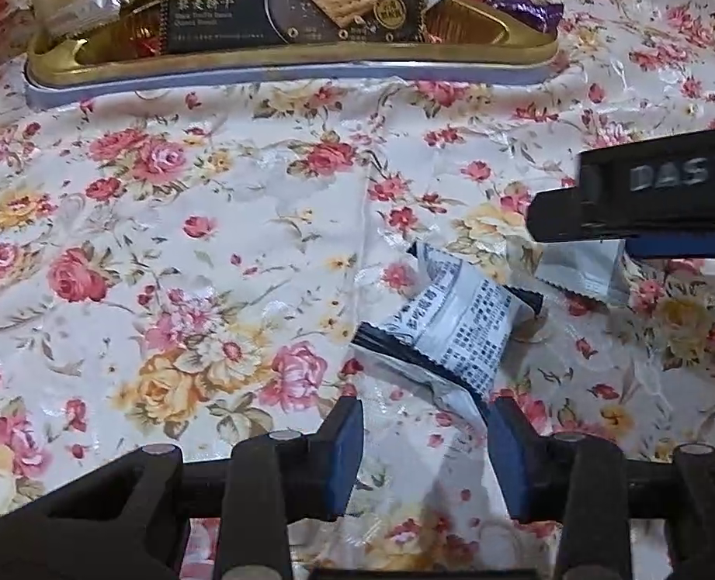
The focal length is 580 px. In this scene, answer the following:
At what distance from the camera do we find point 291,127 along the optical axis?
27.6cm

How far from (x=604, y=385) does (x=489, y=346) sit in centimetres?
5.2

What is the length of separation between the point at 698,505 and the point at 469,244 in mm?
175

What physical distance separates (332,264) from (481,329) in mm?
69

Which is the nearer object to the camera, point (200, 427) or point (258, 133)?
point (200, 427)

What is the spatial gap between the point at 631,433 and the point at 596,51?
240mm

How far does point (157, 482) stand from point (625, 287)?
205 millimetres

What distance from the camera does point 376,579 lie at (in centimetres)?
6.1

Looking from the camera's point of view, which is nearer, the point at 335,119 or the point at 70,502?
the point at 70,502

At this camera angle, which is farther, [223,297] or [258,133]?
[258,133]

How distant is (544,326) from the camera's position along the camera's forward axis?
0.213 m

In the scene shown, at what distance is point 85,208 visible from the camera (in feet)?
0.786

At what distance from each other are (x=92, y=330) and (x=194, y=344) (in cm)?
4.2

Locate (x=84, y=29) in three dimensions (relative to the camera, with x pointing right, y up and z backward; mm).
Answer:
(-150, 136, -262)

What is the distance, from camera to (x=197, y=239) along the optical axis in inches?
9.18

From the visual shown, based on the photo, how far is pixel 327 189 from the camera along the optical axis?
0.254m

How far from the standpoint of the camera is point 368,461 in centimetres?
18.0

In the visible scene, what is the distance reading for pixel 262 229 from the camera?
0.238m

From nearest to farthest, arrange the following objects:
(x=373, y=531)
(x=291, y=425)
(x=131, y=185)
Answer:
(x=373, y=531)
(x=291, y=425)
(x=131, y=185)

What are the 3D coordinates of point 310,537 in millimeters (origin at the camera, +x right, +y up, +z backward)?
(-16, -75, -165)

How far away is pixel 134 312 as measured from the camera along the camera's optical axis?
20.9 centimetres

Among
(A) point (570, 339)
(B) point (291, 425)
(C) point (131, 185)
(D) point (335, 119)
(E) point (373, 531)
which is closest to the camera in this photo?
(E) point (373, 531)

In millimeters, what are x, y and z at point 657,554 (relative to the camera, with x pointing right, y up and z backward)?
(93, -86, -153)
